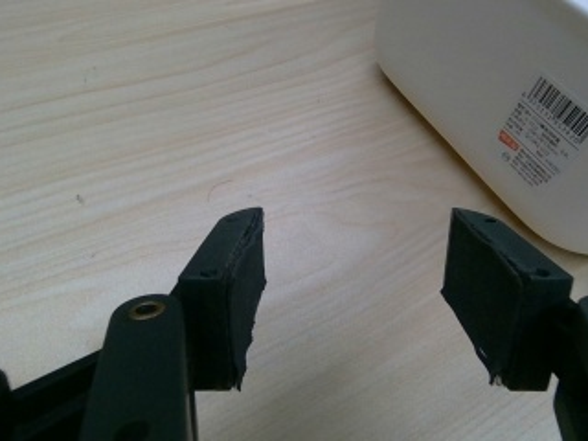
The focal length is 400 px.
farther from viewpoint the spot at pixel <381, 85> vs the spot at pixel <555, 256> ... spot at pixel <381, 85>
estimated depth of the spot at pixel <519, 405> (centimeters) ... 13.0
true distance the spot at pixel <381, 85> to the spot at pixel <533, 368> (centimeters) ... 18.0
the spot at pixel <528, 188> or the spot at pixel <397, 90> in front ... spot at pixel <528, 188>
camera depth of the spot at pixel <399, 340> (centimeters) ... 14.2
